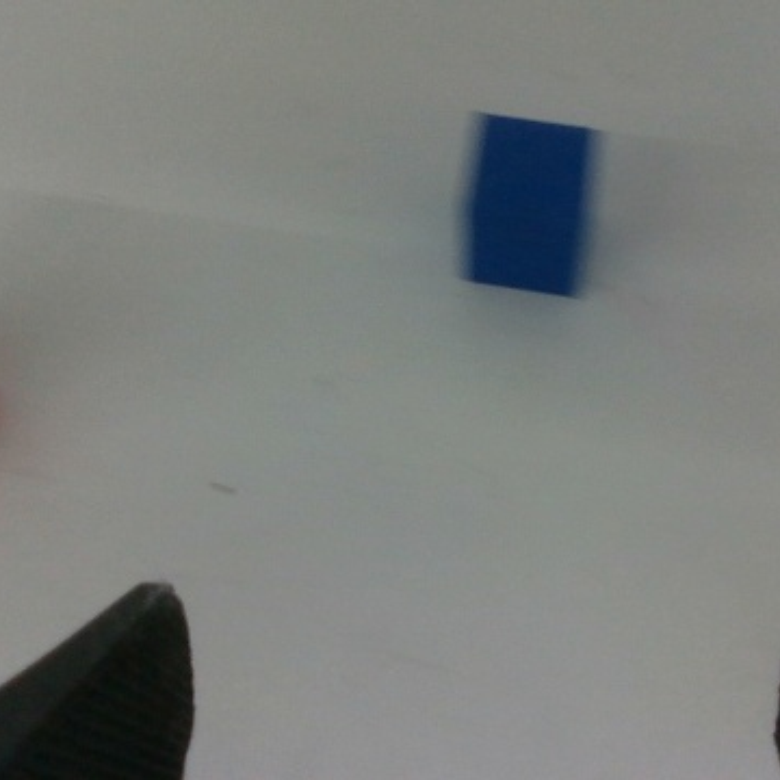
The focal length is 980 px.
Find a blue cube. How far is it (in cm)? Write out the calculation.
Position in the image: (527, 206)
Edge pixels: (518, 286), (542, 121)
Apparent span = sqrt((542 - 518)**2 + (286 - 121)**2) = 167 px
Real span ~ 6.9 cm
Depth = focal length * real span / apparent span = 980 * 6.9 / 167 = 40.5 cm
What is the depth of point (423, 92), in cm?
49.5
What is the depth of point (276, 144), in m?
0.47
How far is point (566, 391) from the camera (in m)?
0.40
